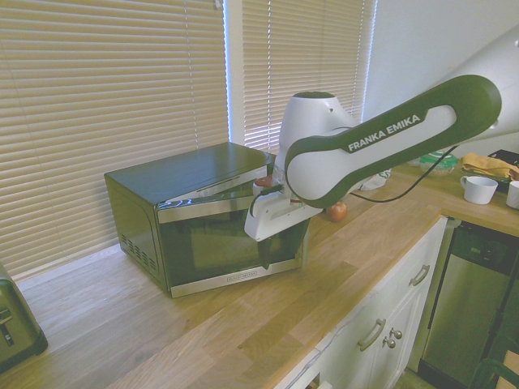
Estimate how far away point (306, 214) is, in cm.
64.5
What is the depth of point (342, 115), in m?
0.49
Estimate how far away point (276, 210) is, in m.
0.57
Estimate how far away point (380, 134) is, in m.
0.36
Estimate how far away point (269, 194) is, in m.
0.56
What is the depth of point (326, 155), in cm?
40.3
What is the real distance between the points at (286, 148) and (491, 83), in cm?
28.7
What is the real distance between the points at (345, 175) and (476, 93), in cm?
15.3
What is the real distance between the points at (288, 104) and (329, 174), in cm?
17.6
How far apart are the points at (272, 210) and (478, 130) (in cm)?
32.2
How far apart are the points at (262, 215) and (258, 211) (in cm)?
0.9
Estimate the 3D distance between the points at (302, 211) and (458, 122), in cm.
34.7
